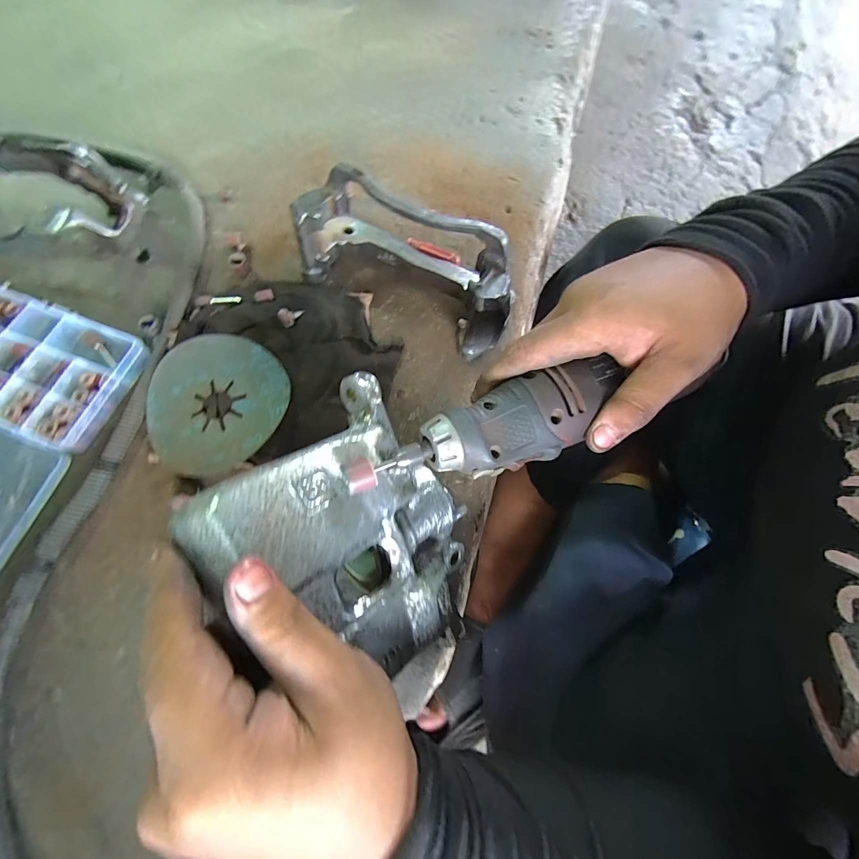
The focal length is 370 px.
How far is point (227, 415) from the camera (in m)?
0.271
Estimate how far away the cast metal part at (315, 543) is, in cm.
19.1
